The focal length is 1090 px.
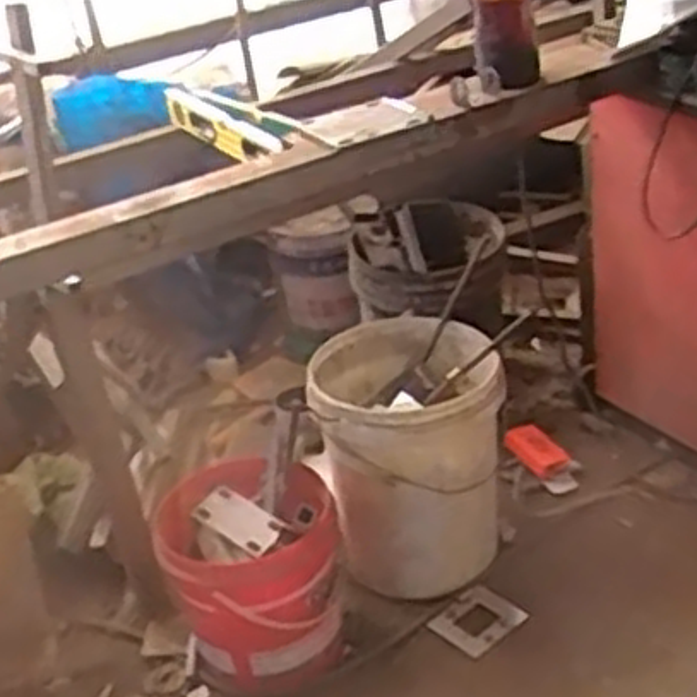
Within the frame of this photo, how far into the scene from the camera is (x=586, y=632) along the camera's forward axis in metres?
1.85

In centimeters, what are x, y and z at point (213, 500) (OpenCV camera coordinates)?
(-22.1, 25.3, 181.7)

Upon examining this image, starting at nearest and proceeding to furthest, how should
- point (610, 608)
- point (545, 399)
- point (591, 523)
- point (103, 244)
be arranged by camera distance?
point (103, 244)
point (610, 608)
point (591, 523)
point (545, 399)

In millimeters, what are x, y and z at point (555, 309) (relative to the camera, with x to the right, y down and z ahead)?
(561, -106, 2913)

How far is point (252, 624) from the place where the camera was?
5.449ft

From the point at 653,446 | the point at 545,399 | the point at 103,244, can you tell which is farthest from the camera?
the point at 545,399

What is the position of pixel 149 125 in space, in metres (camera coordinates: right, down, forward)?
(-0.453, -0.512, 2.576)

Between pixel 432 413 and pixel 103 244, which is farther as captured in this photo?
pixel 432 413

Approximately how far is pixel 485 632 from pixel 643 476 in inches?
23.07

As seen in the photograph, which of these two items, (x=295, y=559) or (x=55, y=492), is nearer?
(x=295, y=559)

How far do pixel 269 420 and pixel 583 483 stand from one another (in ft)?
2.51

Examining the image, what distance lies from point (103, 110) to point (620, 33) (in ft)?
4.07

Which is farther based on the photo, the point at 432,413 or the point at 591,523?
the point at 591,523

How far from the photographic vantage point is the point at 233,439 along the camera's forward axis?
248.8 centimetres

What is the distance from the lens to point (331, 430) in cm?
179.5

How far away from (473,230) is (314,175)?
3.321 ft

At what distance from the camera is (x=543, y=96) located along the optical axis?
5.790ft

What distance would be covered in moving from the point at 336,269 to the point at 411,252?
42.5 centimetres

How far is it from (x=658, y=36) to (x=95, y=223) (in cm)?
119.9

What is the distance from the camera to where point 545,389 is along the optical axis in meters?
2.62

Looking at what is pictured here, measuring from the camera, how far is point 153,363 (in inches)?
111.67

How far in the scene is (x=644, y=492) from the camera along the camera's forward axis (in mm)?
2174

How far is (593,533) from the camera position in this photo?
2.11m
